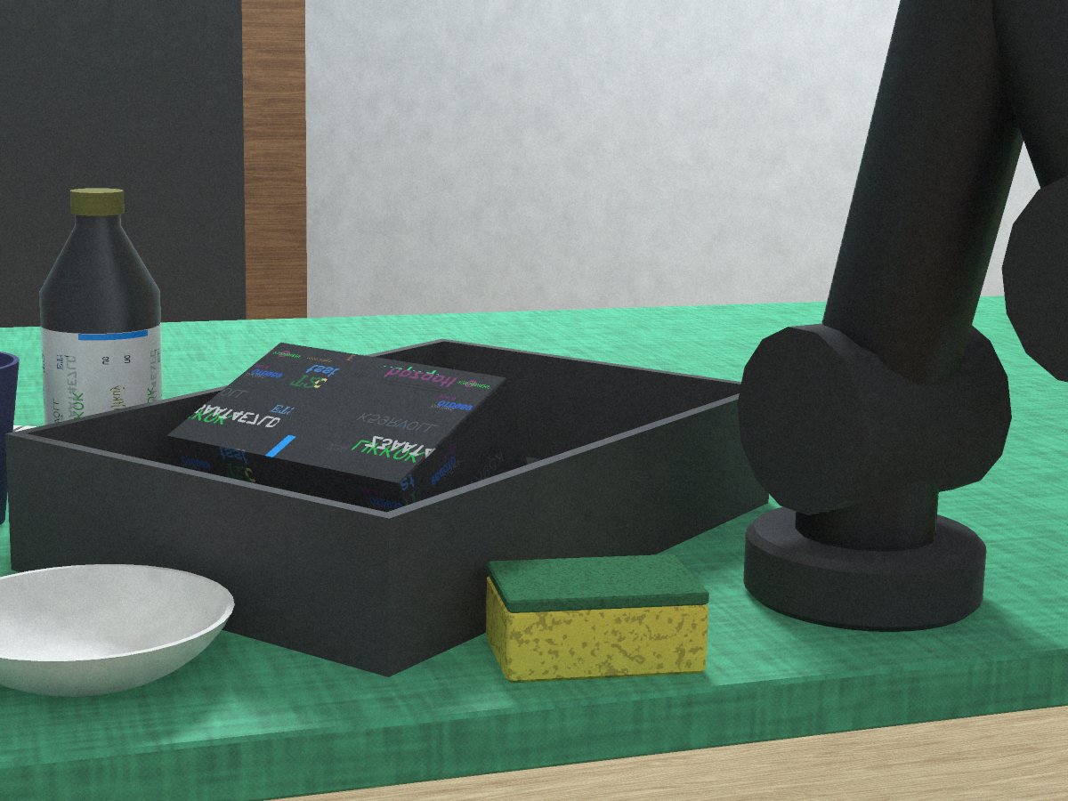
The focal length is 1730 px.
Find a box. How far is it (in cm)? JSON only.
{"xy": [353, 428], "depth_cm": 92.2}
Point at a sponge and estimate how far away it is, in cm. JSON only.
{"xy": [595, 618], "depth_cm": 78.4}
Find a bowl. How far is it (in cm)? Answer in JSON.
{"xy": [104, 627], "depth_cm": 82.6}
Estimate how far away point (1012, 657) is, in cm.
83.4
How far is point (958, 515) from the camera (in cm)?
107.6
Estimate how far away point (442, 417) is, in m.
0.913
